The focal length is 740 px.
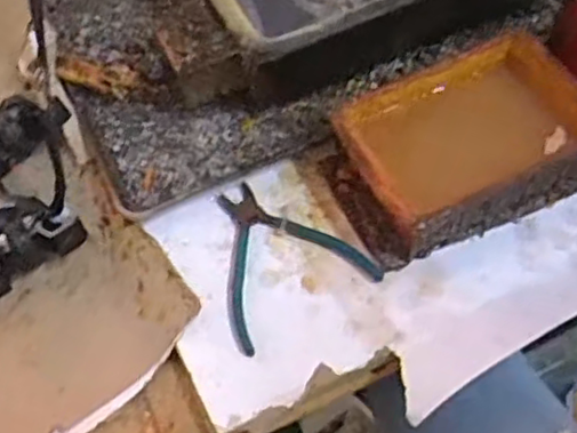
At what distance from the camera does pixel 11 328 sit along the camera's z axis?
2.065 feet

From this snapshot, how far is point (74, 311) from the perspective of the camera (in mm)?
631

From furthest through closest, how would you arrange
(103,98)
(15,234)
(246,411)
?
(103,98) → (15,234) → (246,411)

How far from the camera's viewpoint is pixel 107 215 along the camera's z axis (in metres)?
0.65

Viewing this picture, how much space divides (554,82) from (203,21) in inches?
12.53

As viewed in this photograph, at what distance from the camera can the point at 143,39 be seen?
2.498 feet

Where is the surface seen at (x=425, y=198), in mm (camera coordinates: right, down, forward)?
(130, -19, 705)

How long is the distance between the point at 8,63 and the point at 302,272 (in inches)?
14.62

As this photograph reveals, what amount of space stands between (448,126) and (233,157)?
0.20 meters

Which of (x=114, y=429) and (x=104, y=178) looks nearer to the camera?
(x=114, y=429)

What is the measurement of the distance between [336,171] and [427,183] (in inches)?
4.03

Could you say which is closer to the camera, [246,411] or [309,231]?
[246,411]

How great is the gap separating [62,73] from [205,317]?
28.3 centimetres

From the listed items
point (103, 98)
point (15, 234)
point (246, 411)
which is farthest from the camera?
point (103, 98)

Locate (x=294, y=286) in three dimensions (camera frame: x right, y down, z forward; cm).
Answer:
(0.4, 5.5, 61.0)

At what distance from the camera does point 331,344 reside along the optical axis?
582 mm

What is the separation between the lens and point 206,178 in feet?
2.18

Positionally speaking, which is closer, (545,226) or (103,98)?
(545,226)

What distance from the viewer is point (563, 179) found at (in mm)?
641

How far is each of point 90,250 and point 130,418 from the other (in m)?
0.15

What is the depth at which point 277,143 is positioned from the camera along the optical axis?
681 millimetres

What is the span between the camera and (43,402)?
609 mm

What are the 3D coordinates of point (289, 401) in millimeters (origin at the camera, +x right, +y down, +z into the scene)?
(1, 135, 565)
